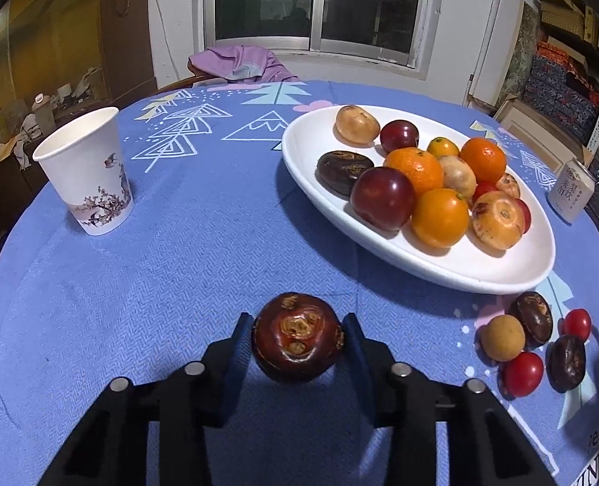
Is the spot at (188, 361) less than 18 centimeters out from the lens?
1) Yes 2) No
1) Yes
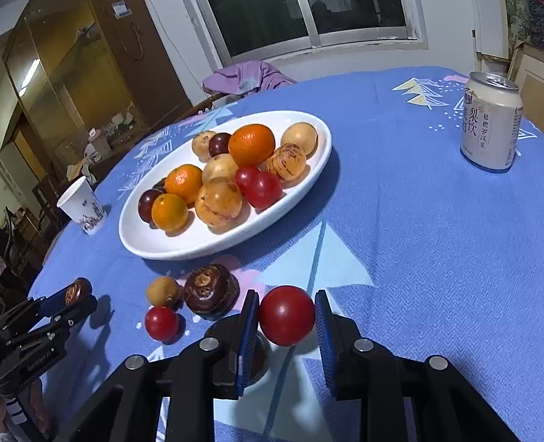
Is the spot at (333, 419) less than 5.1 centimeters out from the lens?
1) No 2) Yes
1) No
